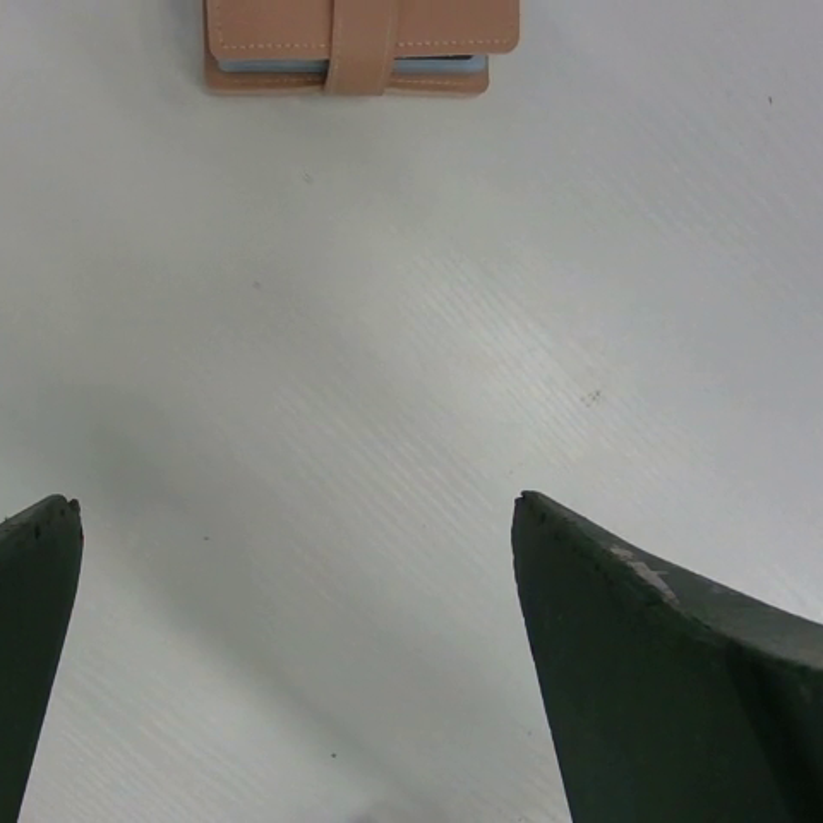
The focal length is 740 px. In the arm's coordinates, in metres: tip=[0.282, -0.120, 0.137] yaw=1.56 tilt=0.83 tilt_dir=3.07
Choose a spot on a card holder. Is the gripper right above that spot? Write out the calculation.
Card holder: pixel (359, 38)
Where the gripper would land: (274, 445)
Error right in the picture ≈ 0.029 m
Error up in the picture ≈ 0.138 m
Picture right, in the arm's axes = (cos(yaw), sin(yaw)) = (cos(1.56), sin(1.56)) = (0.011, 1.000)
Picture up, in the arm's axes = (-sin(yaw), cos(yaw)) = (-1.000, 0.011)
Move = error right × picture right + error up × picture up = 0.029 × (0.011, 1.000) + 0.138 × (-1.000, 0.011) = (-0.138, 0.031) m
Goal = tip + move = (0.282, -0.120) + (-0.138, 0.031) = (0.144, -0.089) m
Length of the move = √((-0.138)² + 0.031²) = 0.141 m
Lined up (within 0.02 m)? 0.141 ≥ 0.02, so no
